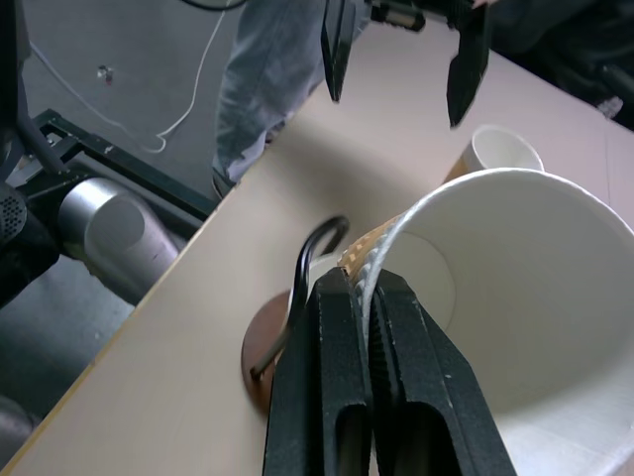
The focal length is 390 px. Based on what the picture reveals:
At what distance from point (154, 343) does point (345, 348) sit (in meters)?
0.226

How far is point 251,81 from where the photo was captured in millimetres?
868

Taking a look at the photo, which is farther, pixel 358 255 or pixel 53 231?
pixel 53 231

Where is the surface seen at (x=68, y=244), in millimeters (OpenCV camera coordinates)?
(-241, 5, 385)

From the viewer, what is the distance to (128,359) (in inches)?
9.69

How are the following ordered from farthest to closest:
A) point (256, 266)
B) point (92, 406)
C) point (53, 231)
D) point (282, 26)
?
point (282, 26), point (53, 231), point (256, 266), point (92, 406)

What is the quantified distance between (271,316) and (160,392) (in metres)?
0.085

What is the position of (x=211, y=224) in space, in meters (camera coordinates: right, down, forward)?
(-0.079, -0.012, 0.311)

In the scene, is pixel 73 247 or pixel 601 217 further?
pixel 73 247

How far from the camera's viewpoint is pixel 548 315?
117mm

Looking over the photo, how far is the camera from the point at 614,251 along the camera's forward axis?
0.307ft

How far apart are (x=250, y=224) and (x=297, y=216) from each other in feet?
0.139

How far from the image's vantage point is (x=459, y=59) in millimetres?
252

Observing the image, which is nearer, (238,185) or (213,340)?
(213,340)

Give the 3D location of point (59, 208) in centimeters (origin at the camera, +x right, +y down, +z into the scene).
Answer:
(-24.7, -3.0, 38.0)

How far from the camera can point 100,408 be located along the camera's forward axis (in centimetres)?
23.0

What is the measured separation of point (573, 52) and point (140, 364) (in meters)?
1.125

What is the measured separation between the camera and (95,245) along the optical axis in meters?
0.382

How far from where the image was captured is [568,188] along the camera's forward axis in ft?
0.284

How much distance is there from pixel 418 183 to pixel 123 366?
306 millimetres

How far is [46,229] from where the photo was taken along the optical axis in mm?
365

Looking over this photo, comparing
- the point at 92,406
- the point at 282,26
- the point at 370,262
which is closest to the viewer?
the point at 370,262

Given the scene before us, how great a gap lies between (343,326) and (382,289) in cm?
1.3
